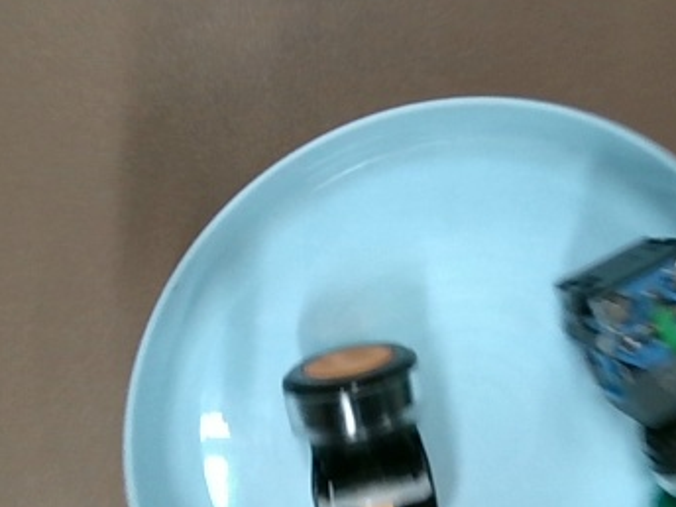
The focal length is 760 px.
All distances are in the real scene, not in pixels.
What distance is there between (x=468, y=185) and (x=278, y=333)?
6.6 cm

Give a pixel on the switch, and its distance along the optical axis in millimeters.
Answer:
(364,484), 183 millimeters

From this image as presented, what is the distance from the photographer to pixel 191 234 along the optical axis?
211 millimetres

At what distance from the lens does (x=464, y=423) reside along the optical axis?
217 mm

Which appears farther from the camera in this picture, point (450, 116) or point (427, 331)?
point (427, 331)

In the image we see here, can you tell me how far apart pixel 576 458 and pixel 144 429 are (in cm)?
12.4

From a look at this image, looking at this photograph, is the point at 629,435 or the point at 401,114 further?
the point at 629,435

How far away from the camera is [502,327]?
0.703 ft

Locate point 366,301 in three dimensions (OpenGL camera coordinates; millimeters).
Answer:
(8, -14, -212)

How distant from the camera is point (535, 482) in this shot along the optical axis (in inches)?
8.66

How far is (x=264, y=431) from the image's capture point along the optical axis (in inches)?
8.46

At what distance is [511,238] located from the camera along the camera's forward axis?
8.30 inches

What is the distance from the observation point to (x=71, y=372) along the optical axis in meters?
0.213

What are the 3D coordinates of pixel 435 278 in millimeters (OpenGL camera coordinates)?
(27, -7, -212)

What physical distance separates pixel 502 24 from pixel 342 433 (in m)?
0.116

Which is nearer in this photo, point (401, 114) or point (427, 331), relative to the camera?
point (401, 114)

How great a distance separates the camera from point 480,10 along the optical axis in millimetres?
207

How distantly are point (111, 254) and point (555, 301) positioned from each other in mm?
123
